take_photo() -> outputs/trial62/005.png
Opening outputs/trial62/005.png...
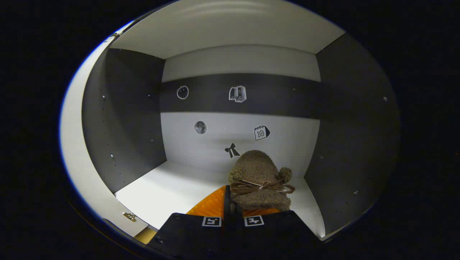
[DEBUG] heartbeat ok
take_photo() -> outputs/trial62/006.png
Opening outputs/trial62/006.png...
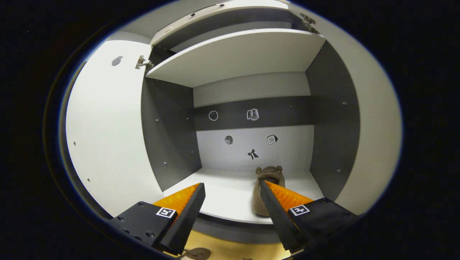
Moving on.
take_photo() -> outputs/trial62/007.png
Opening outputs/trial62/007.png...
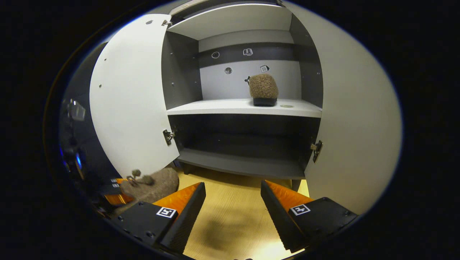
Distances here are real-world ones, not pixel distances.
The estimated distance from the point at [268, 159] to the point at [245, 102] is 22.2 cm.
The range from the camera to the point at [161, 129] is 33.5 cm.
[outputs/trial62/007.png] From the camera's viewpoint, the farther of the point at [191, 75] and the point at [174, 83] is the point at [191, 75].
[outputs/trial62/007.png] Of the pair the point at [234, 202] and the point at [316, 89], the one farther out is the point at [234, 202].
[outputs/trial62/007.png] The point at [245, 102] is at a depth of 33.7 cm.
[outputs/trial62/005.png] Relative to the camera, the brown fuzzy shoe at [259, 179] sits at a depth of 12.5 cm.
